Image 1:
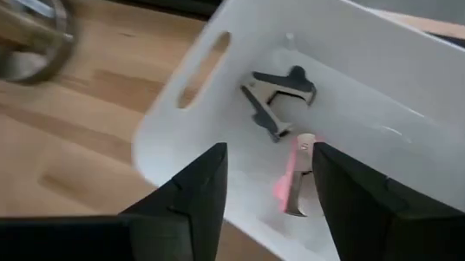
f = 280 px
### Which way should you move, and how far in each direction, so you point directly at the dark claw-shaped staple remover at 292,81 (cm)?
right 2.1 centimetres, up 0.1 centimetres

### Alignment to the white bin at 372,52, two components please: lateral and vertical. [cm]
right 6.6 centimetres, up 2.5 centimetres

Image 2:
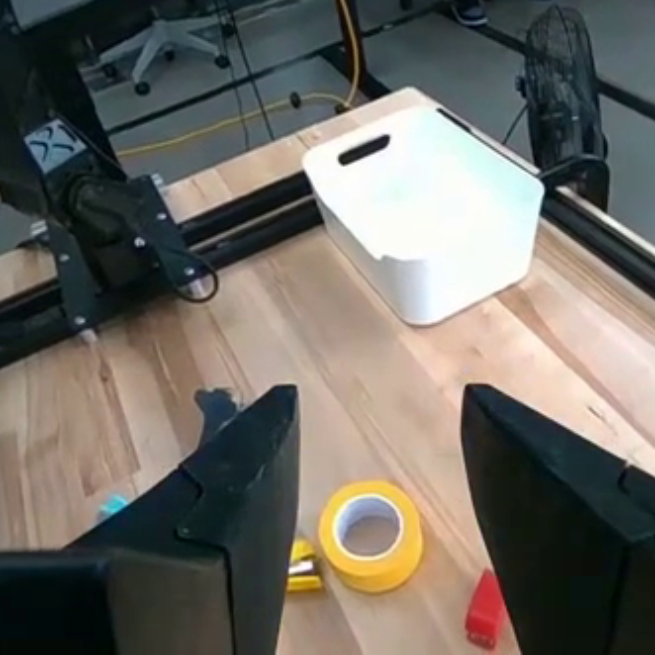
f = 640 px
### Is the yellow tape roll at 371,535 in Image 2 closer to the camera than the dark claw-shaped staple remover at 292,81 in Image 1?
nope

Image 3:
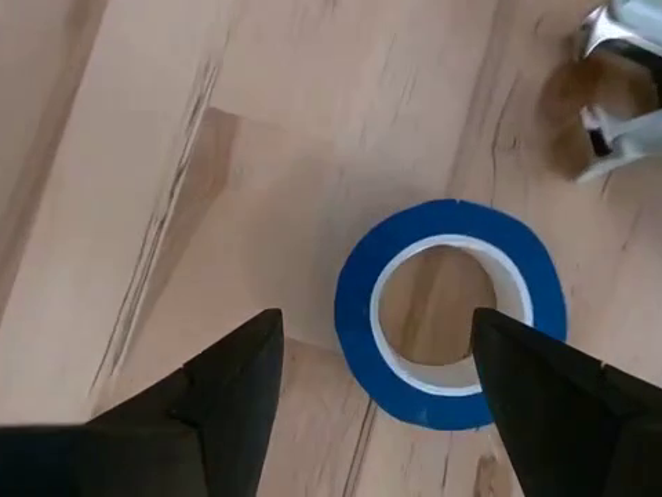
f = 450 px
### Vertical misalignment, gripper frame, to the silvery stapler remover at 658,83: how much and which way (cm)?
up 5.5 centimetres

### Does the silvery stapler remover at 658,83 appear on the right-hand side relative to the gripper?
yep

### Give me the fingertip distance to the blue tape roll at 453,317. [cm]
around 3.5 centimetres

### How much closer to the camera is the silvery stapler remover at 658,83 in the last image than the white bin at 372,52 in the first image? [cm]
4.1 centimetres

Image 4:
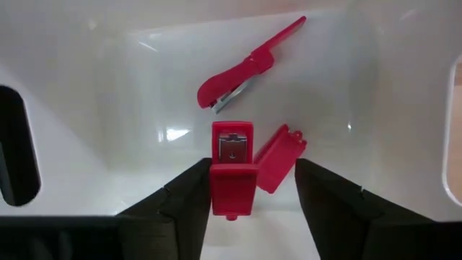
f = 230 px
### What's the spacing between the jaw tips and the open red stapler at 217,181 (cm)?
around 2.1 centimetres

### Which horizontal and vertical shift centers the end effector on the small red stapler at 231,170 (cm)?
left 1.0 centimetres, up 0.8 centimetres

